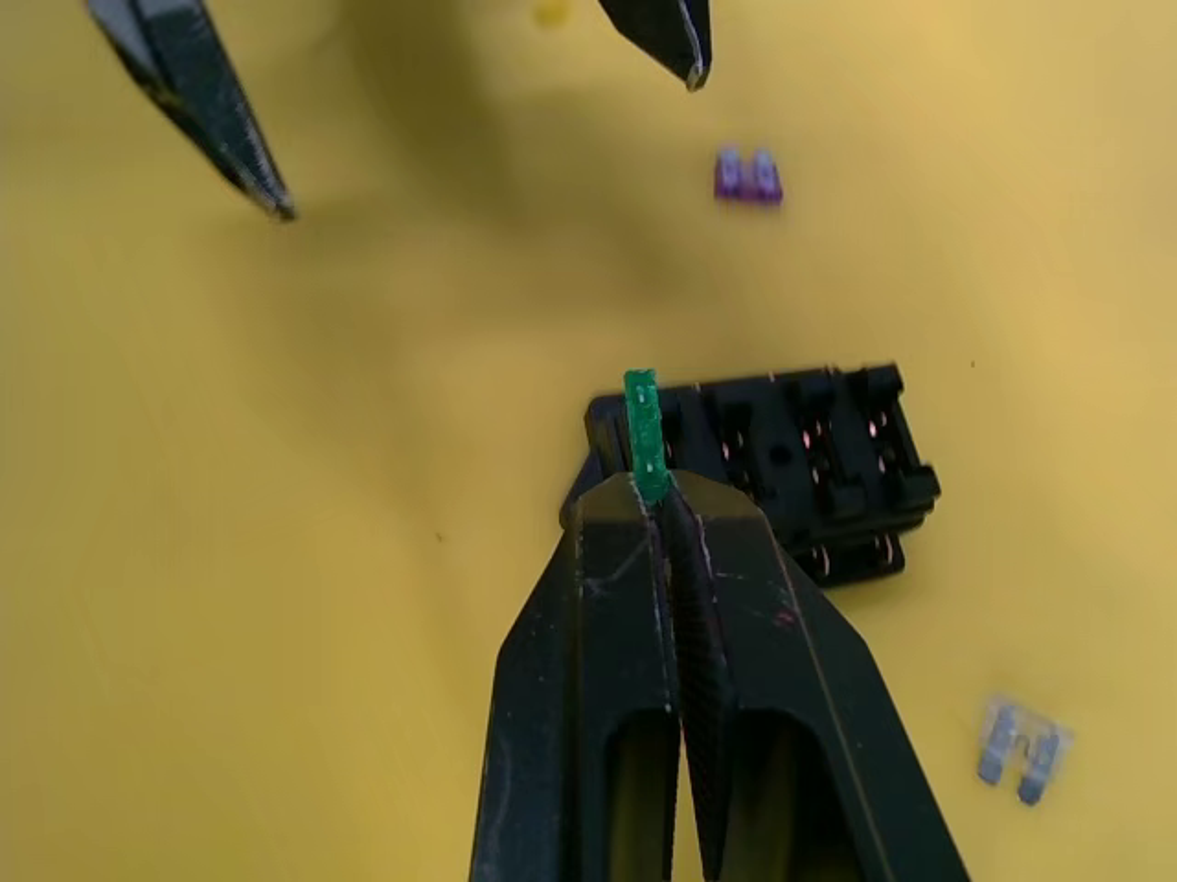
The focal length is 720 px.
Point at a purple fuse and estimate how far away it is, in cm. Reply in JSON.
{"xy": [747, 177], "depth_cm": 19.5}
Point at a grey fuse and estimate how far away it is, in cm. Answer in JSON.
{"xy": [1023, 746], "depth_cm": 15.5}
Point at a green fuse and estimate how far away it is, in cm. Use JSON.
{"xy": [640, 427], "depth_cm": 10.1}
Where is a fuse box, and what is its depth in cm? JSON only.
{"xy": [789, 469], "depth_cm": 14.3}
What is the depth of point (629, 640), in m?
0.063
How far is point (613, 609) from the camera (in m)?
0.066
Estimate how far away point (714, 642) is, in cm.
6.4
